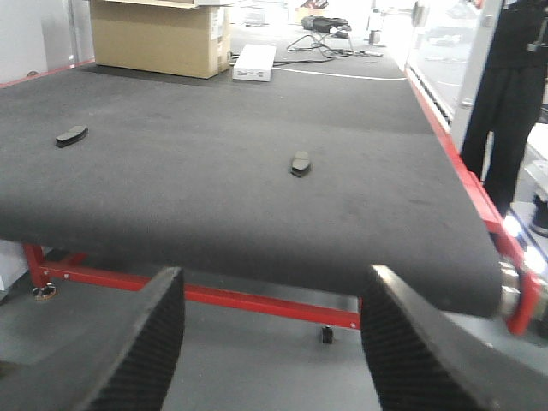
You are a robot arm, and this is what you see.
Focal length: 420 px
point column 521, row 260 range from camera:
24.2 in
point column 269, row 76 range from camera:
60.5 in
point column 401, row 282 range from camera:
4.1 in
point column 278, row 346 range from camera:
57.5 in
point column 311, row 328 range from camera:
60.8 in
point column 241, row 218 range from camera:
25.8 in
